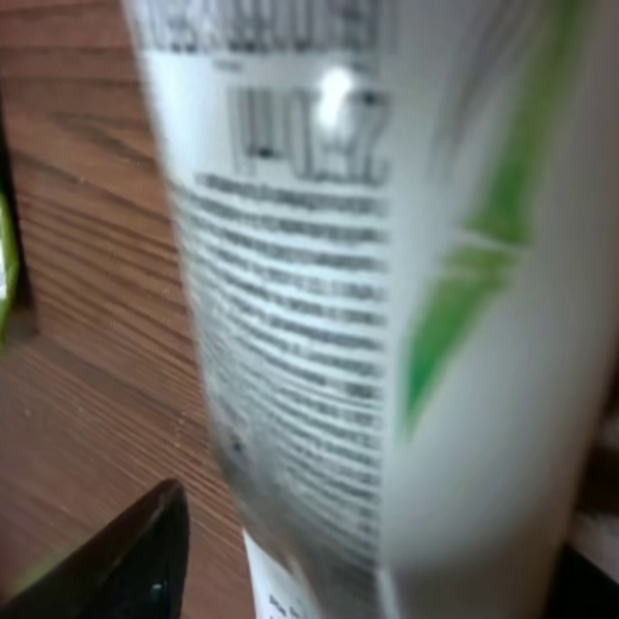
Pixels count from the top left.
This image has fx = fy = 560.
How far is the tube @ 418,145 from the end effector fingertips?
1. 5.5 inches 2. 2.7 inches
2.
